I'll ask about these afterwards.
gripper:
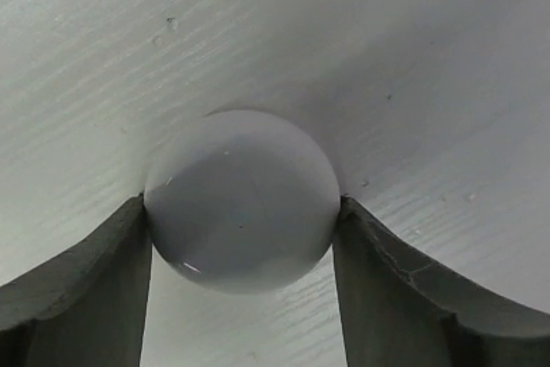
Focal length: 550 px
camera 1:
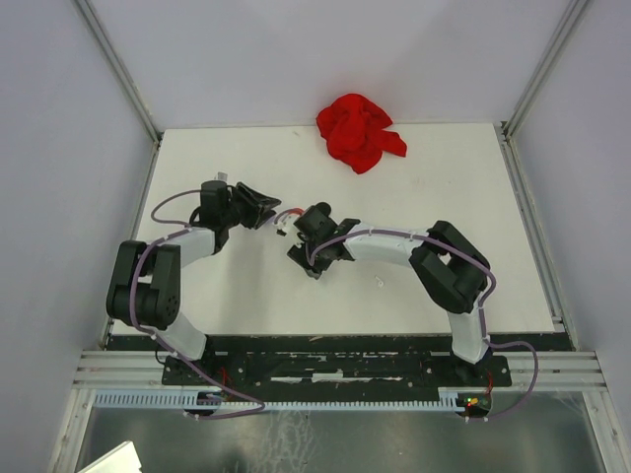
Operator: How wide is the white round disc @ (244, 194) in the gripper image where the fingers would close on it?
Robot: 4.8 cm.
